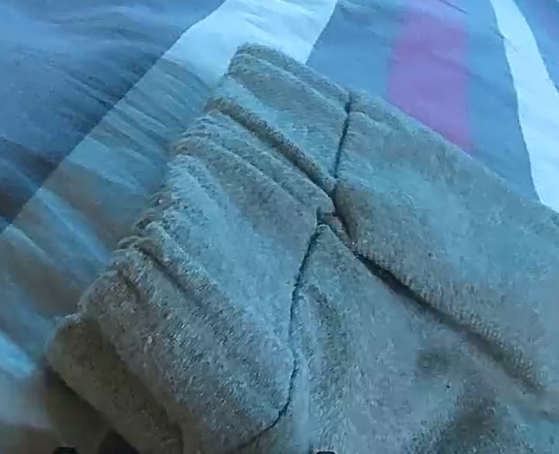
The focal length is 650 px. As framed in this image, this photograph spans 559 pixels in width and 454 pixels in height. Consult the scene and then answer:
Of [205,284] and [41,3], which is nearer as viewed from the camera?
[205,284]

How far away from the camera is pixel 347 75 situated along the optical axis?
317mm

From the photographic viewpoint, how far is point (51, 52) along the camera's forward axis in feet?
0.717

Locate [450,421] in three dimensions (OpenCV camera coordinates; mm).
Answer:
(48, 51, 167)

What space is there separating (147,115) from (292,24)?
0.451 feet

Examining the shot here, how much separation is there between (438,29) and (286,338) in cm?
37.3

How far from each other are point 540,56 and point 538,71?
5.8 cm

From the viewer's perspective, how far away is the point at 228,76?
0.700 ft

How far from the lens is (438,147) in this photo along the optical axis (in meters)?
0.246

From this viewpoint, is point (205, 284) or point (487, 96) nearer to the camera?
point (205, 284)

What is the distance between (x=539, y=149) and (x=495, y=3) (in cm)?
32.3

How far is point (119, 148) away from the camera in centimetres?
20.2

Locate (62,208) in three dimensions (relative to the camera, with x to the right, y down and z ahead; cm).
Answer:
(-6.0, -0.6, 17.5)

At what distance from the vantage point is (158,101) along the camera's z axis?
0.229 m

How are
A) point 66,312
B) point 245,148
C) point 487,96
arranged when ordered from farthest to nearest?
point 487,96 → point 245,148 → point 66,312

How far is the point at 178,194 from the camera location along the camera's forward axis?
0.507 ft

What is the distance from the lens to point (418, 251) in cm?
19.4

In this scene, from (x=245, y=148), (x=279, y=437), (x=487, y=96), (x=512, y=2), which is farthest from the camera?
(x=512, y=2)

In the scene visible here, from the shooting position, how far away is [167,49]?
0.256 meters

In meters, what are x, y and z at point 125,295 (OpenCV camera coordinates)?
(-0.031, 0.014, 0.130)

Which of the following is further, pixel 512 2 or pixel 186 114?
pixel 512 2

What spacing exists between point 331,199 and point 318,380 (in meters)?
0.063

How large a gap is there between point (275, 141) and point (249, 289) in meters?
0.065
